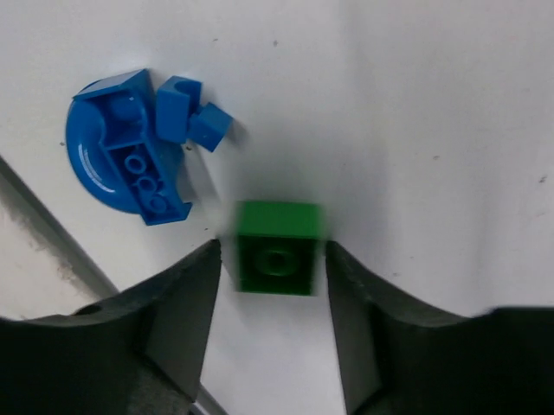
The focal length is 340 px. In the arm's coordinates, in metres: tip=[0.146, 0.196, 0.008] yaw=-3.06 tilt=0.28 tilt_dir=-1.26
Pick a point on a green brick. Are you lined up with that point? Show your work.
Green brick: pixel (280, 247)
Where the gripper would land: (271, 247)
Offset right in the image: about 0.005 m
Offset up in the image: about 0.015 m
Image right, in the arm's axes = (cos(yaw), sin(yaw)) = (cos(-3.06), sin(-3.06)) = (-0.997, -0.082)
Image up, in the arm's axes = (-sin(yaw), cos(yaw)) = (0.082, -0.997)
Move = offset right * image right + offset up * image up = 0.005 * (-0.997, -0.082) + 0.015 * (0.082, -0.997) = (-0.004, -0.015) m
Goal = tip + move = (0.146, 0.196) + (-0.004, -0.015) = (0.142, 0.181) m
Distance to move = sqrt((-0.004)^2 + (-0.015)^2) = 0.016 m
Lined up (within 0.02 m)? 0.016 < 0.02, so yes
